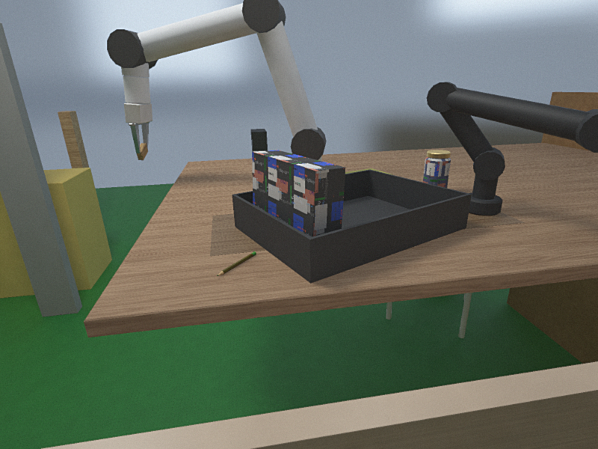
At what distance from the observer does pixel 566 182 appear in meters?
1.07

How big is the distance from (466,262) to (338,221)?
230 millimetres

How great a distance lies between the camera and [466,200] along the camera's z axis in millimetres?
726

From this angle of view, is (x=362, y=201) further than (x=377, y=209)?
Yes

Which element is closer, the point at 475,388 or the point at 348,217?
the point at 475,388

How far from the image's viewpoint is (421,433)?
7.99 inches

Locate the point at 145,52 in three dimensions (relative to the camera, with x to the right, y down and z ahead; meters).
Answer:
(-0.438, -0.490, 1.018)

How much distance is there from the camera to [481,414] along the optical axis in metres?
0.21

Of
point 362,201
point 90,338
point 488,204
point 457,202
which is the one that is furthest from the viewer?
point 90,338

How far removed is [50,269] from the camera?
2015 mm

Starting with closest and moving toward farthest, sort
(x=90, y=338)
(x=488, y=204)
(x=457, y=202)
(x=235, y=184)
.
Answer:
1. (x=457, y=202)
2. (x=488, y=204)
3. (x=235, y=184)
4. (x=90, y=338)

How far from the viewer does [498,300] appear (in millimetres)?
2159

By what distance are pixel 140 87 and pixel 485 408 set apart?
1.15 meters

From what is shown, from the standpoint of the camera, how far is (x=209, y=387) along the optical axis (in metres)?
1.58

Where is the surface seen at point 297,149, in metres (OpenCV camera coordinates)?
(-0.005, -0.219, 1.041)

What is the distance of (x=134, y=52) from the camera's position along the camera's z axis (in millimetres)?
1002

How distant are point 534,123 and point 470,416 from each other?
0.62 m

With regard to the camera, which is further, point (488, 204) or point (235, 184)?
point (235, 184)

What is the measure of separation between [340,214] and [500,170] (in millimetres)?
420

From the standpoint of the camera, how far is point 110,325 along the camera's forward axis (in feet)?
1.61

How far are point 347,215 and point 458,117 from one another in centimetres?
32.6

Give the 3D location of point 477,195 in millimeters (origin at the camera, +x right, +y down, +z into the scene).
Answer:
(416, -67, 832)

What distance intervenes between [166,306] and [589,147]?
27.65 inches
